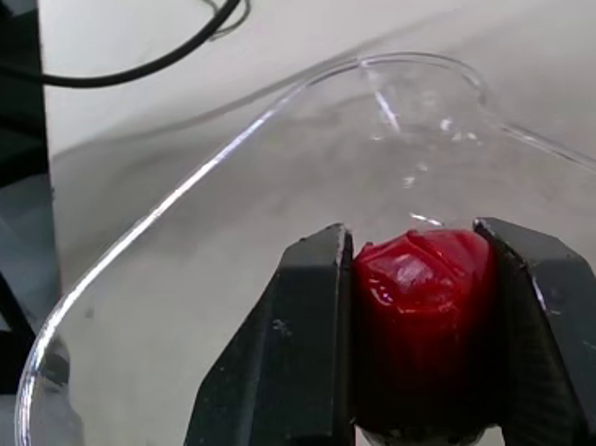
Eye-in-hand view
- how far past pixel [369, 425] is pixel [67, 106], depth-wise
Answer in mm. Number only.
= 287
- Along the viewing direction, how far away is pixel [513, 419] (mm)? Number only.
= 75
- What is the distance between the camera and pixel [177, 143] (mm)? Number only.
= 317
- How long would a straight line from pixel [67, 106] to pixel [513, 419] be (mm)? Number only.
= 346
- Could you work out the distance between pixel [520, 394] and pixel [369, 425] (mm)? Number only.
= 21
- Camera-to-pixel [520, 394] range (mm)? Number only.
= 72
